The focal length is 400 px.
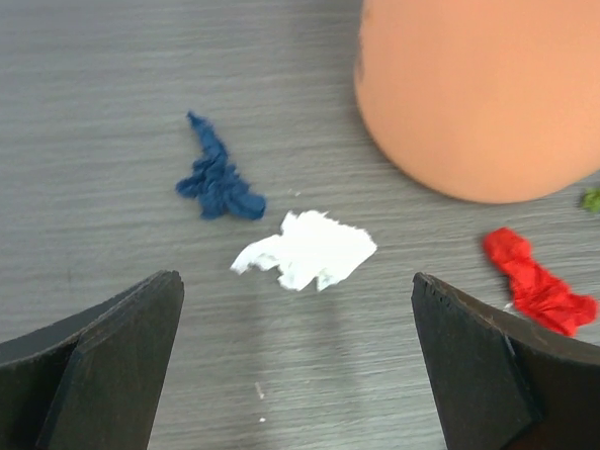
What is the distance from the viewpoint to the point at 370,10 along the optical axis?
23.9 cm

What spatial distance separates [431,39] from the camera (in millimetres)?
196

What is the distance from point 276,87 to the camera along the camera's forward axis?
345mm

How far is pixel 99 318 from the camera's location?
0.098 metres

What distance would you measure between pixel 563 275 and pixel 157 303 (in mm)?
293

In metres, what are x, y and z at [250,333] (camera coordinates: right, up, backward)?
(-0.034, -0.074, -0.269)

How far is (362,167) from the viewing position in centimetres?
31.8

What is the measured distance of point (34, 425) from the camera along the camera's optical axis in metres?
0.068

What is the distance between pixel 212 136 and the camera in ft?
1.014

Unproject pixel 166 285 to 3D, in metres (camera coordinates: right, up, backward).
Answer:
(-0.045, -0.021, -0.135)

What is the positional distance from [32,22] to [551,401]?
0.465 meters

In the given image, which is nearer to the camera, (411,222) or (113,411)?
(113,411)

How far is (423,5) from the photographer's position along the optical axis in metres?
0.187

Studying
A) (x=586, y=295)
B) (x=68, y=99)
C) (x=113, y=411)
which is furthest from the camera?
(x=68, y=99)

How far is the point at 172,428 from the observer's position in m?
0.246

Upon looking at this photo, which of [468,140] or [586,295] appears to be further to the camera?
[586,295]

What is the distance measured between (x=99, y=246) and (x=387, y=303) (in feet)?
0.692

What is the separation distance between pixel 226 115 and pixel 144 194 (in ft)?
0.306

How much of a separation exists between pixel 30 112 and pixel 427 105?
312 millimetres

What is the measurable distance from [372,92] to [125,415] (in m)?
0.243

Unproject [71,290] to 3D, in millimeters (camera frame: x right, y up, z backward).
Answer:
(-159, -46, -276)

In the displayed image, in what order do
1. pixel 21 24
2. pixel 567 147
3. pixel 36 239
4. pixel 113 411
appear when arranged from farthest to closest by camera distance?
pixel 21 24
pixel 36 239
pixel 567 147
pixel 113 411
